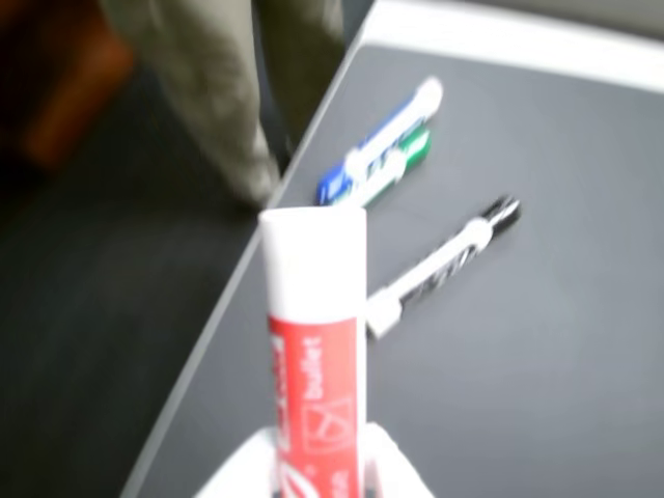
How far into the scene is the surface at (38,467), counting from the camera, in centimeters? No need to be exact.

54

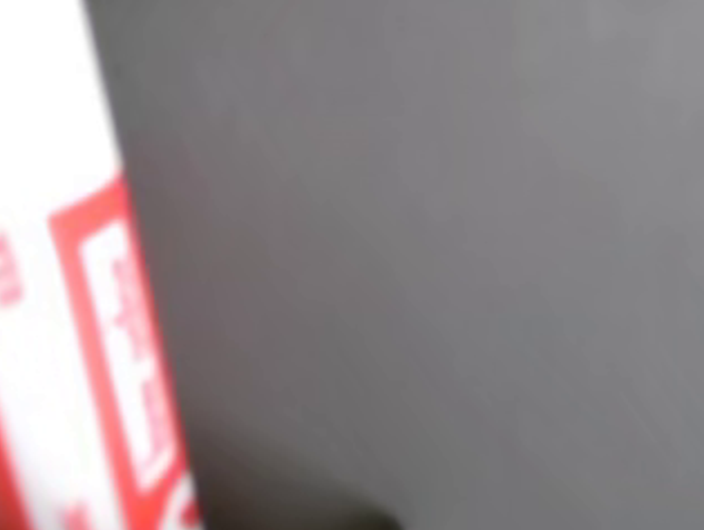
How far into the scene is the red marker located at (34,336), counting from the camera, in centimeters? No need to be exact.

5

